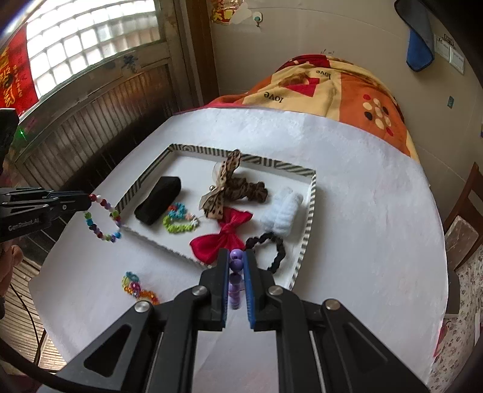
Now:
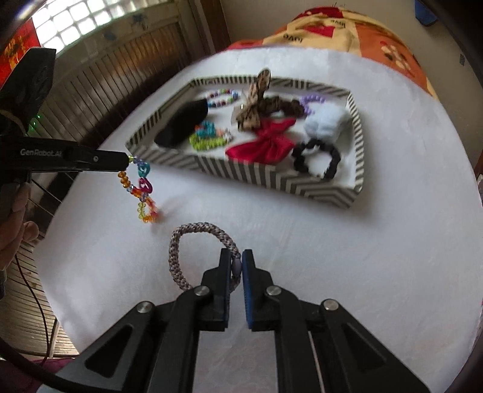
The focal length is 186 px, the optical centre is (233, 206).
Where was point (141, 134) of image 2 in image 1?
[123, 204]
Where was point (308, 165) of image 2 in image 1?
[257, 257]
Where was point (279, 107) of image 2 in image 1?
[244, 194]
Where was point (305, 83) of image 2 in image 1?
[273, 161]
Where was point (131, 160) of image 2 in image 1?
moved
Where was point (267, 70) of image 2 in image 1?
[238, 150]
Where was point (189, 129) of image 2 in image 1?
[163, 208]
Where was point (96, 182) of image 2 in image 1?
[84, 237]
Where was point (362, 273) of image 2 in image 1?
hidden
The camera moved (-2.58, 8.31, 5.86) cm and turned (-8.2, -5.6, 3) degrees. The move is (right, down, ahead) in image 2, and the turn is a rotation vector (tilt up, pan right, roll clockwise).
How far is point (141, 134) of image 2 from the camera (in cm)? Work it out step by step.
In image 1: (123, 204)
Lens distortion: too large to triangulate
Depth ~ 27.3 cm
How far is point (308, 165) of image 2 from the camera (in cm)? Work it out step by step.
In image 1: (257, 257)
Lens distortion: too large to triangulate
Depth ~ 20.7 cm
